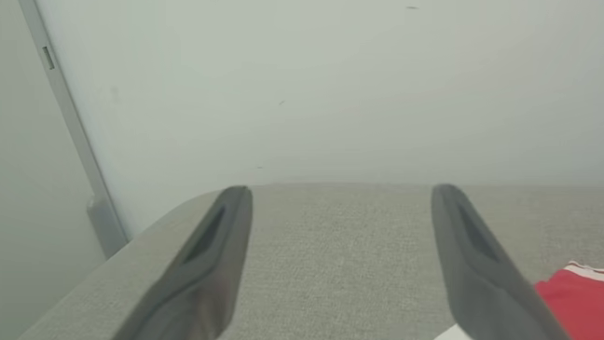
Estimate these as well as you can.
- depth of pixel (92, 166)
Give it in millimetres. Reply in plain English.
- Judging by eye, pixel (92, 166) is 902 mm from the camera.
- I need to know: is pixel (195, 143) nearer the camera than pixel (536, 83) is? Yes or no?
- no
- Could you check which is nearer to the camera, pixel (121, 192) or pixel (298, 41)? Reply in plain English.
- Of pixel (121, 192) and pixel (298, 41), the shallower in depth is pixel (298, 41).
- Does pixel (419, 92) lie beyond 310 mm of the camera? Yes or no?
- yes
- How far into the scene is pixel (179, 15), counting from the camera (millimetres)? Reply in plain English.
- The estimated depth of pixel (179, 15) from the camera is 703 mm.
